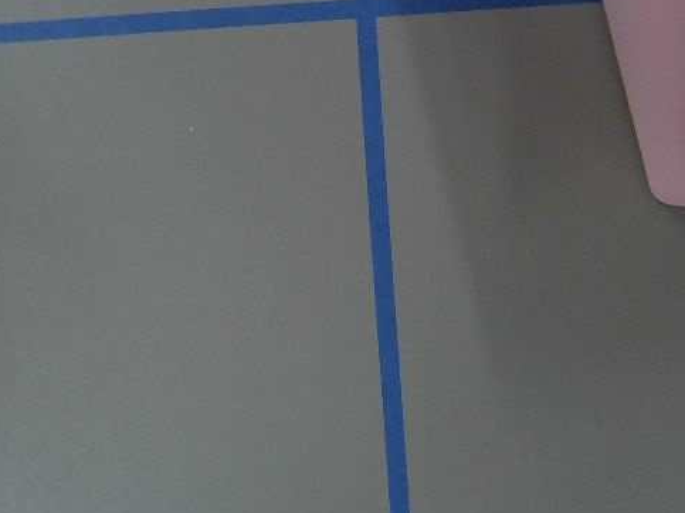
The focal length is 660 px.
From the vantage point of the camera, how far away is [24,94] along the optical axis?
0.324 metres

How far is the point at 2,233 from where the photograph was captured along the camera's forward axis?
1.074ft

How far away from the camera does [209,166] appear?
1.075 feet

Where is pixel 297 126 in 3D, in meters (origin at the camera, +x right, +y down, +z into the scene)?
(-0.023, -0.065, 0.327)

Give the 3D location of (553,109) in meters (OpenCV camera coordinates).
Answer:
(0.106, -0.073, 0.329)

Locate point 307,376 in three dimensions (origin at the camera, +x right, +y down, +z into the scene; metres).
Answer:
(-0.018, 0.060, 0.333)

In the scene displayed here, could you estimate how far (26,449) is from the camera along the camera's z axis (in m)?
0.332

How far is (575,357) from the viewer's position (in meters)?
0.335

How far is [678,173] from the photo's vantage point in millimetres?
287

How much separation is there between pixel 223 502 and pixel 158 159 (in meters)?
0.175

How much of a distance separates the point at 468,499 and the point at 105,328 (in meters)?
0.201

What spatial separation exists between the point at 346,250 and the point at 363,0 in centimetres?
12.5

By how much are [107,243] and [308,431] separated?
0.138m

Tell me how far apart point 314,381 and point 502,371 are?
95 millimetres

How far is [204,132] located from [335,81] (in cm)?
7.0

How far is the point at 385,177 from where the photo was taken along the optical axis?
1.080 feet

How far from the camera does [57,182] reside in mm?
327

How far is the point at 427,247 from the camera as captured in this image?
1.086 feet
